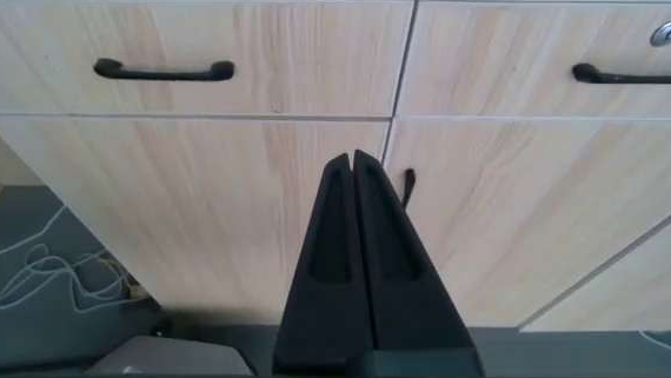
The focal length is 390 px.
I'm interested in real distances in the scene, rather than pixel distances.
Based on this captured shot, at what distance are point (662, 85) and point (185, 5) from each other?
0.504 metres

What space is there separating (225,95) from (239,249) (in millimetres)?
386

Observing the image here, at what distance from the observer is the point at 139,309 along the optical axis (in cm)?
114.4

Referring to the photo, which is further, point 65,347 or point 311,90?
point 65,347

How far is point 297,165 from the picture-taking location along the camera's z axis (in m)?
0.510

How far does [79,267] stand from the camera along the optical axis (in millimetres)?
1207

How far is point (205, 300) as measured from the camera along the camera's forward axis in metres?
0.966

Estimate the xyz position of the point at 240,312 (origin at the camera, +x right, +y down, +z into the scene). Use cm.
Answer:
(-26.1, 34.2, 105.7)

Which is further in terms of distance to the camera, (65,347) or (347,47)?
(65,347)

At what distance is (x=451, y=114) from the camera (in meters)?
0.444

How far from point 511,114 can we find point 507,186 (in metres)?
0.167

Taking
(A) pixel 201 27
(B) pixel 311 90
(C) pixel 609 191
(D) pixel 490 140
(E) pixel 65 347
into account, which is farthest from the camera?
(E) pixel 65 347

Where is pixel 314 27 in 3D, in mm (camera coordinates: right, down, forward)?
(-18, -145, 341)

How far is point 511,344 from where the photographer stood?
122.4cm

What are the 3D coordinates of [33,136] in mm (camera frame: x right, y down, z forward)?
(-351, -62, 434)

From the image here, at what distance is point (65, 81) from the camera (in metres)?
0.372

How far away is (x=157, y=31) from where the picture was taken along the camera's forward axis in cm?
33.4

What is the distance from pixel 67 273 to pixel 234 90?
1.160 meters

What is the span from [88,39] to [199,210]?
1.015 feet

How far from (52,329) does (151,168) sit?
0.963 meters

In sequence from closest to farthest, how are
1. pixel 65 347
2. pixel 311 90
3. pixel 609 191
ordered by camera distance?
pixel 311 90 → pixel 609 191 → pixel 65 347

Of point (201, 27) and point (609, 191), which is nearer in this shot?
point (201, 27)

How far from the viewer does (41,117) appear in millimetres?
410
